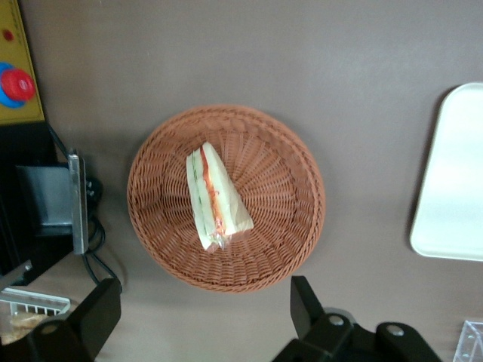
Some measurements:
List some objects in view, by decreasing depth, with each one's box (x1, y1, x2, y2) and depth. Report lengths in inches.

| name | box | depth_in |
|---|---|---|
| white plastic basket | [0, 288, 71, 316] | 22.3 |
| white tray | [411, 83, 483, 261] | 17.9 |
| brown wicker basket | [128, 105, 325, 293] | 17.7 |
| red emergency stop button | [0, 69, 35, 101] | 15.2 |
| wrapped sandwich | [186, 143, 254, 252] | 14.5 |

